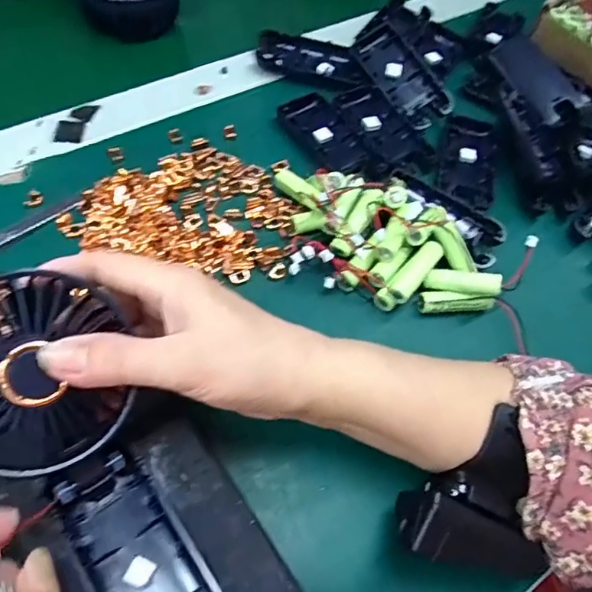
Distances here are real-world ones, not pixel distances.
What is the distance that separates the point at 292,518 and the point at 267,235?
0.610ft

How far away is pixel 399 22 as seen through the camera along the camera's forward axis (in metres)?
0.513

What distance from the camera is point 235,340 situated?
9.19 inches

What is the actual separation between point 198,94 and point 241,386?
0.291 metres

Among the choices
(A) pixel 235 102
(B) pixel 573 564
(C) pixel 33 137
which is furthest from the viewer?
(A) pixel 235 102

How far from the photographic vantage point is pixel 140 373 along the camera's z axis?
0.727 feet

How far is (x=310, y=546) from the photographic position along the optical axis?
0.939 feet

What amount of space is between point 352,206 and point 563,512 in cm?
22.0

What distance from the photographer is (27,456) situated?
23.3 cm

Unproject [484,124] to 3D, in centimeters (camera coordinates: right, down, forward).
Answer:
(16.0, -14.6, 44.6)

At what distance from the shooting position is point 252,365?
0.234 meters

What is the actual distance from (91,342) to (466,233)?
0.290m

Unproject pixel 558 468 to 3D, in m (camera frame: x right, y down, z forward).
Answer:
(0.123, 0.081, 0.247)

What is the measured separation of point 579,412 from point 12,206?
0.364 m

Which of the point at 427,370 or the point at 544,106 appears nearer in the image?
the point at 427,370

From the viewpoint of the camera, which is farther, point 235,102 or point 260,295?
point 235,102

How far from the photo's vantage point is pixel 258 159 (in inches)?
16.01

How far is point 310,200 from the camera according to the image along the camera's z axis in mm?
380

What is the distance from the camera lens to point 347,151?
0.425 meters

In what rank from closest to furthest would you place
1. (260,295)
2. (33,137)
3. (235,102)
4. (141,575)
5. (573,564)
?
1. (141,575)
2. (573,564)
3. (260,295)
4. (33,137)
5. (235,102)

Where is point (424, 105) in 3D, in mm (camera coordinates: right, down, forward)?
(111, -165, 455)

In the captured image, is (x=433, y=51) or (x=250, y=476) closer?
(x=250, y=476)
